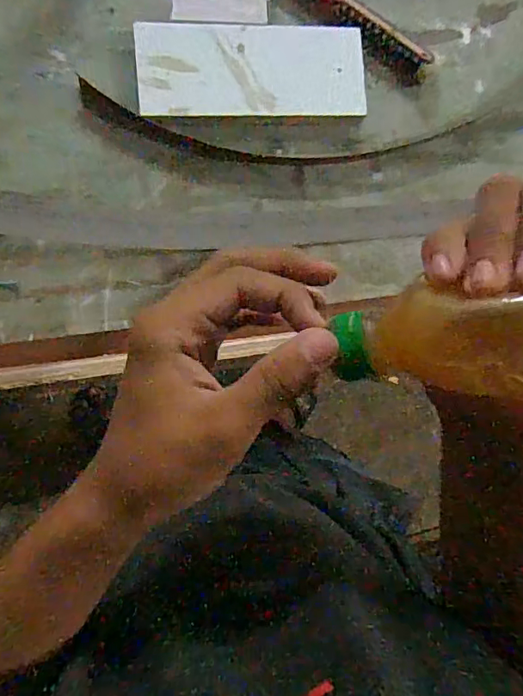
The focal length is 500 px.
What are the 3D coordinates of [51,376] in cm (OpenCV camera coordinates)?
(-18.4, 2.5, 43.9)

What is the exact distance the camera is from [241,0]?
0.504 m

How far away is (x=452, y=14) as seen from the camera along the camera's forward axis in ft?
1.831

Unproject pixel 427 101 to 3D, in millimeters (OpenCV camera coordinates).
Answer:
(183, -272, 552)

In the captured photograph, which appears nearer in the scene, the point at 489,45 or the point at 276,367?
the point at 276,367

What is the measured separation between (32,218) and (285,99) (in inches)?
10.86

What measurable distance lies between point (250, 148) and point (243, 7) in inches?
5.61

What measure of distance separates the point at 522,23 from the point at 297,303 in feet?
1.868

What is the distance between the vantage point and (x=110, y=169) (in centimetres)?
49.2

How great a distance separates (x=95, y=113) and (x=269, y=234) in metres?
0.208

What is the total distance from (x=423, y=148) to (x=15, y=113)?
0.423 meters

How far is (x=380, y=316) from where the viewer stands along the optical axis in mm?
210

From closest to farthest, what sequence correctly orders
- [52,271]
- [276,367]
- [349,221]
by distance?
[276,367] → [52,271] → [349,221]

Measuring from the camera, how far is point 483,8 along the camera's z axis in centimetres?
56.3

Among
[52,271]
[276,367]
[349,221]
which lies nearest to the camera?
[276,367]

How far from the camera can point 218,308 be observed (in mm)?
218

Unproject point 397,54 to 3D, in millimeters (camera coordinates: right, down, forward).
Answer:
(144, -311, 530)

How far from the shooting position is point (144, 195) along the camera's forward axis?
0.495 m

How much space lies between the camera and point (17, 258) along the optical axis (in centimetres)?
48.3

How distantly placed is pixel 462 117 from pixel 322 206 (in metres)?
0.197

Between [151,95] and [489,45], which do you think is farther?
[489,45]

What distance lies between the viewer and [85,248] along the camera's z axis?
1.600ft
